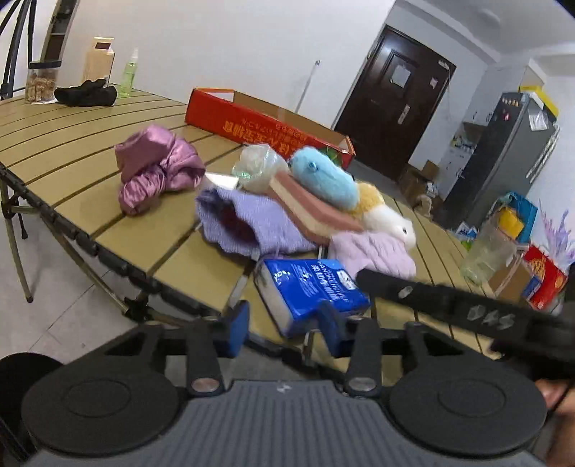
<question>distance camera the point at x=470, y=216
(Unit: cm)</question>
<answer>198.3 cm</answer>
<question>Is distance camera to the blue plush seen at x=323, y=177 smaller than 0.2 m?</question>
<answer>no</answer>
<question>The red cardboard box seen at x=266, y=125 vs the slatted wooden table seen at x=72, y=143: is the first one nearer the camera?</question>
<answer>no</answer>
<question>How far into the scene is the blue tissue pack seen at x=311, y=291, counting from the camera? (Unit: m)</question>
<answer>0.178 m</answer>
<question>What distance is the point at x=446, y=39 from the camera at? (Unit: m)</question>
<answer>2.468 m</answer>
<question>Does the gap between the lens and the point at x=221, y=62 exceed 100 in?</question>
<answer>no</answer>
